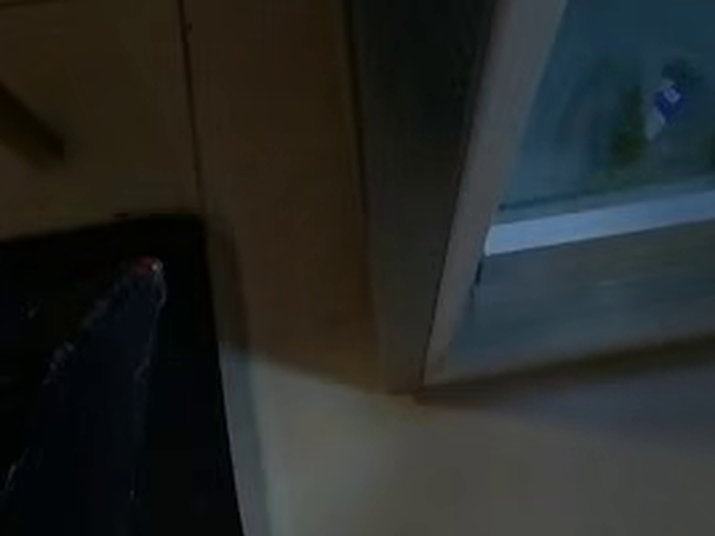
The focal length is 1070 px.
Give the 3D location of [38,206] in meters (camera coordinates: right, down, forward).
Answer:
(-0.214, -0.043, 0.730)

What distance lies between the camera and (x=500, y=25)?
0.564 ft

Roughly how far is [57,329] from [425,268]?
237mm

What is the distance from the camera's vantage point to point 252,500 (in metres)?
0.69

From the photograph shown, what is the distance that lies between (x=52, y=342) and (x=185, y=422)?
0.62 meters

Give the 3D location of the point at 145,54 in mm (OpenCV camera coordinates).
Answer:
(-150, -153, 757)

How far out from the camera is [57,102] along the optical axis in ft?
2.46

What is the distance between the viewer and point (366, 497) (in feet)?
2.24

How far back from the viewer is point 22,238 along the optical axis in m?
0.72

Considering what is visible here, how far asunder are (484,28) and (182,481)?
0.56m

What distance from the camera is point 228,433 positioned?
2.273 ft

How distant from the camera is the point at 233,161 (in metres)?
0.73

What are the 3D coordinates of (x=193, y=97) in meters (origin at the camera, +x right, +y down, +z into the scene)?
(-0.114, -0.121, 0.747)

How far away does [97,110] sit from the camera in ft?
2.45

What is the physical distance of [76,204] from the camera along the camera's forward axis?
2.393ft
